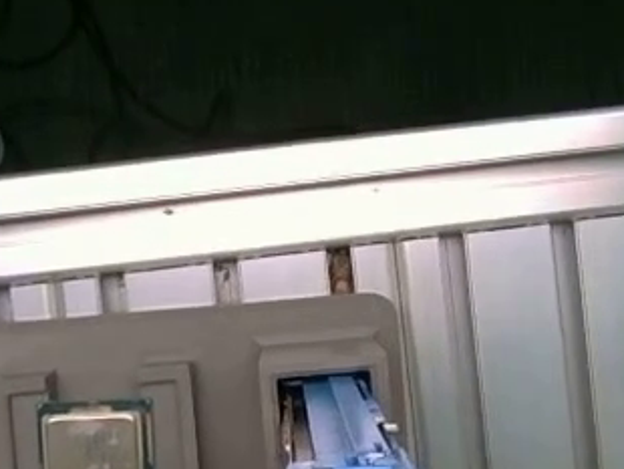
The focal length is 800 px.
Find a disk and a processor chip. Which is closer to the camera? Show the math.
Disk: at (355, 453), depth ~ 16.5 cm
Processor chip: at (97, 457), depth ~ 25.9 cm
Comparison: 16.5 < 25.9
Closer to the camera: disk
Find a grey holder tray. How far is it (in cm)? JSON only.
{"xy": [226, 333], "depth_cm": 27.2}
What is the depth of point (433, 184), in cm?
28.2
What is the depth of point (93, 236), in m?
0.278
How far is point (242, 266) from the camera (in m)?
0.280
